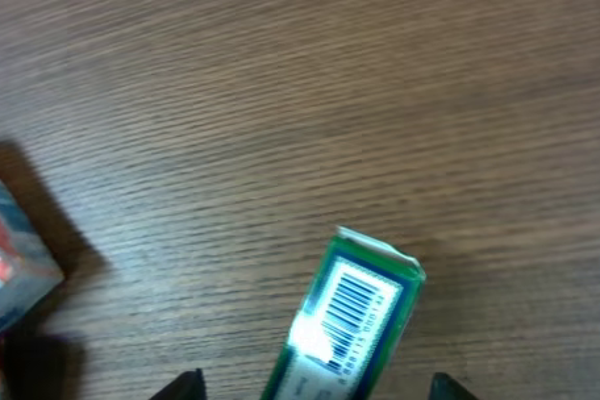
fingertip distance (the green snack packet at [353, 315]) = 20 millimetres.
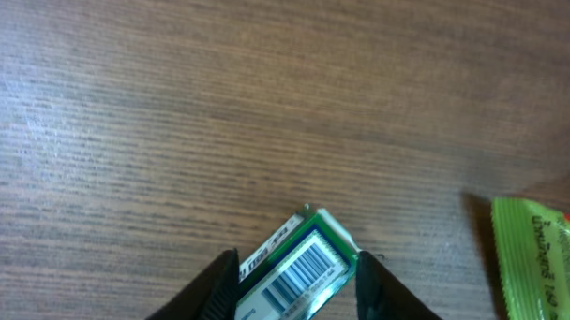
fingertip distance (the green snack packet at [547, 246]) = 108 millimetres.
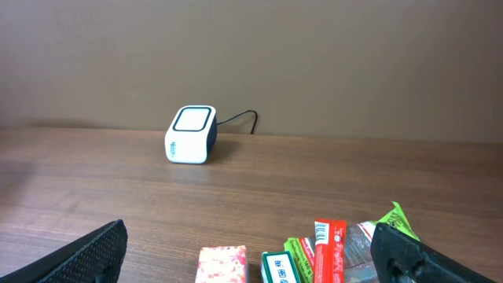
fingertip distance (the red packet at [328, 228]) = 207 millimetres.
